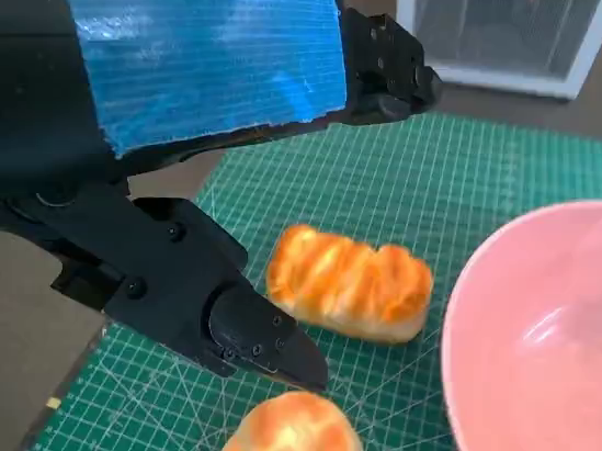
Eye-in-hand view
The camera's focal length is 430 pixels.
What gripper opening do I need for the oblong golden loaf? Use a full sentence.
Width-wise, the oblong golden loaf comes in at 6.0 cm.

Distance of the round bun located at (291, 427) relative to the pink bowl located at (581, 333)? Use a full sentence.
The actual distance between the pink bowl and the round bun is close to 18.9 cm.

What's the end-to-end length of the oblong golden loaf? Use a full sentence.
The longest side of the oblong golden loaf is approximately 10.8 cm.

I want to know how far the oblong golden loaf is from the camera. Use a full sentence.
The distance from the camera to the oblong golden loaf is 27.2 cm.

